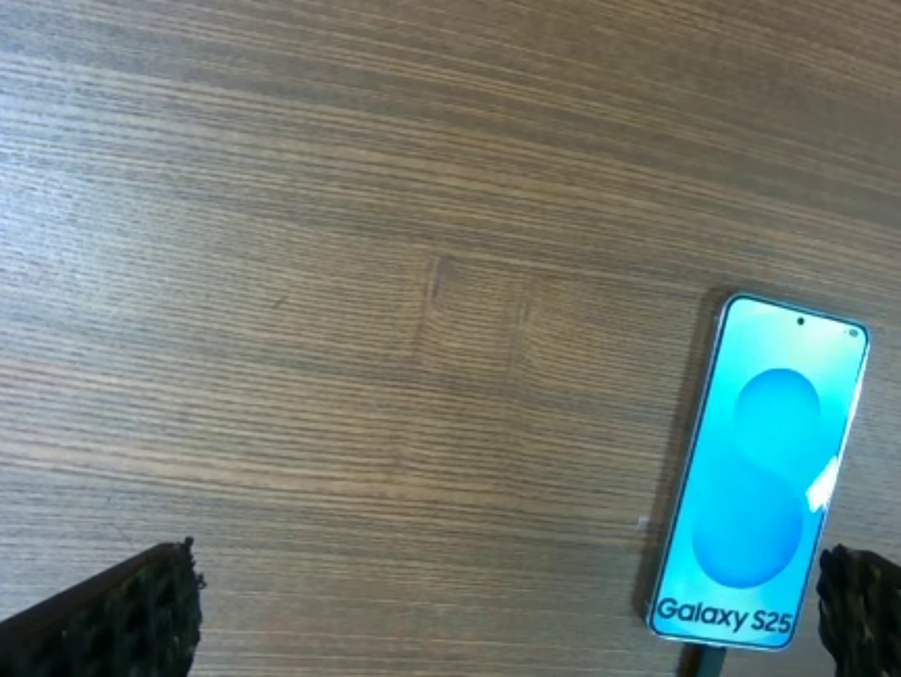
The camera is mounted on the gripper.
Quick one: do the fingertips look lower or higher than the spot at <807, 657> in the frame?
higher
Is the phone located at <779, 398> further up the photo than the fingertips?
yes
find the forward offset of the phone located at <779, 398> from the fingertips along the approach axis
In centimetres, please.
about 17.1 centimetres
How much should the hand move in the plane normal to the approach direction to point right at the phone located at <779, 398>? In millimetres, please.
right by 107 millimetres, down by 73 millimetres
